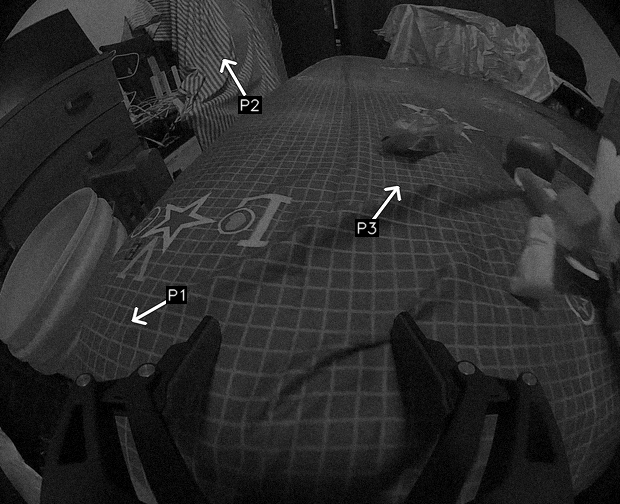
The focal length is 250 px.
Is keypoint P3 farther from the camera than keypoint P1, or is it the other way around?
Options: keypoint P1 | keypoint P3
keypoint P3
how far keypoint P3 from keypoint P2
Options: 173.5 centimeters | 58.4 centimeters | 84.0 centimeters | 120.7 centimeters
120.7 centimeters
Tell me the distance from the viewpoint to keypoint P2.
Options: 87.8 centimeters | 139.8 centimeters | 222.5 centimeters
87.8 centimeters
